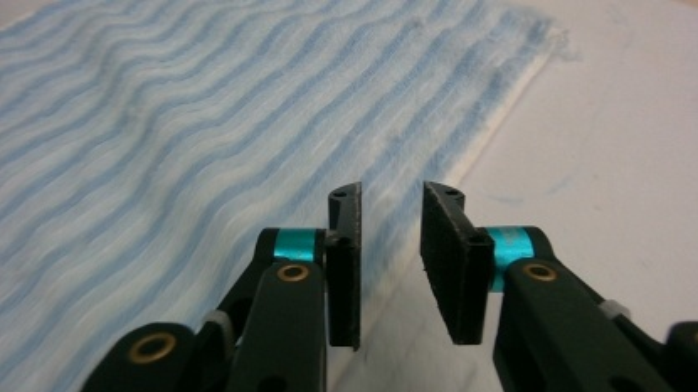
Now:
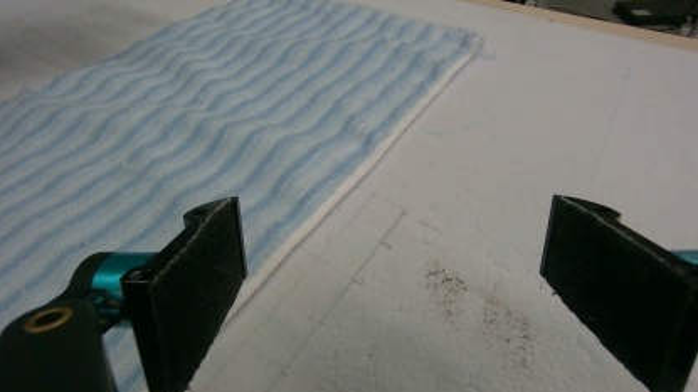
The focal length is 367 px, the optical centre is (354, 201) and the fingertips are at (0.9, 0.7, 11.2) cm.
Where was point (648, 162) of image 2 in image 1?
out of view
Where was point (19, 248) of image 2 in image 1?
out of view
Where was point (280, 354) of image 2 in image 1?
out of view
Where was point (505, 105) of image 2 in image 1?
[606, 149]
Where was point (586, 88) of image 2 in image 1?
out of view
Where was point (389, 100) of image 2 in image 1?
[426, 136]
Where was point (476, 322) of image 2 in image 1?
out of view
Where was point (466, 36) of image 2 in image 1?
[538, 22]
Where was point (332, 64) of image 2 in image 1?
[338, 62]
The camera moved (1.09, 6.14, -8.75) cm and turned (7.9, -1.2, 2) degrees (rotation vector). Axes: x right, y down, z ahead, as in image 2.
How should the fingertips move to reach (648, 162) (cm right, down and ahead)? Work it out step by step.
Same point in image 1: out of view, so can't triangulate
Depth ≈ 20.3 cm
Right of the camera = (x - centre x) · depth / focal length = (648 - 354) · 20.3 / 367 = 16.3 cm
Down from the camera = (y - centre y) · depth / focal length = (162 - 201) · 20.3 / 367 = -2.2 cm
Offset = (right, down, depth) - fingertips = (16.3, -2.2, 20.3) - (0.9, 0.7, 11.2) = (15.4, -2.9, 9.1) cm
Would the fingertips close on that exact spot? no
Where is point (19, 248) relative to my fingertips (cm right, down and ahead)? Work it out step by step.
Same point in image 1: out of view, so can't triangulate
Depth ≈ 18.1 cm
Right of the camera ≈ -16.7 cm
Down from the camera ≈ 2.3 cm
Offset = (right, down, depth) - fingertips = (-16.7, 2.3, 18.1) - (0.9, 0.7, 11.2) = (-17.6, 1.6, 6.9) cm
Would the fingertips close on that exact spot? no
